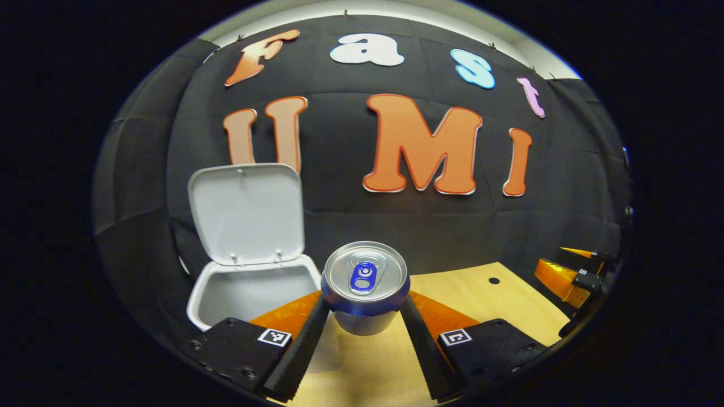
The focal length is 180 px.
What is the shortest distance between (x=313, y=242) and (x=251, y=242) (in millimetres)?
279

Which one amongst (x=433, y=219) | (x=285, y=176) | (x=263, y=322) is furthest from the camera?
(x=433, y=219)

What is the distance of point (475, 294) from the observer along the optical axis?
464 millimetres

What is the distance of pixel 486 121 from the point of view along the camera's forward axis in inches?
16.72

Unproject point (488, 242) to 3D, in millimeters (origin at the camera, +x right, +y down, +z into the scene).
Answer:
(525, 175, 602)

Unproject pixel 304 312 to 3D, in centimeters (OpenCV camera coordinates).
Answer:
(-3.8, 8.2, 9.6)

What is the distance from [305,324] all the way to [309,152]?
0.50 metres

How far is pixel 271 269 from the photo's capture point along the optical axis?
327mm

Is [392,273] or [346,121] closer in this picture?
[392,273]

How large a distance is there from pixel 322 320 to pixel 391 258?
0.238 feet

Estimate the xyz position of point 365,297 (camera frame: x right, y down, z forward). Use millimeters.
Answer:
(2, 61, 92)

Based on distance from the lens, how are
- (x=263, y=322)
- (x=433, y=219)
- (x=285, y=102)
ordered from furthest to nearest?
(x=433, y=219), (x=285, y=102), (x=263, y=322)

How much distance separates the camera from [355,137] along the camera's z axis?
0.49 meters

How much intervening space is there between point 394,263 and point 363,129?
0.47 metres

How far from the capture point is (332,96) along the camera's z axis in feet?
1.47

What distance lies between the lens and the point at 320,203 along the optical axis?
21.36 inches

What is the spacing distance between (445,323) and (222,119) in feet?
2.61

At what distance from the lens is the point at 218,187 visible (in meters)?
0.26

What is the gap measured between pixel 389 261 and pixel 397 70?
616 mm

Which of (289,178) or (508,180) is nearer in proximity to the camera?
(289,178)

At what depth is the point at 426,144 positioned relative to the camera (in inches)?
19.15

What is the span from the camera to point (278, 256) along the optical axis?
1.112 feet
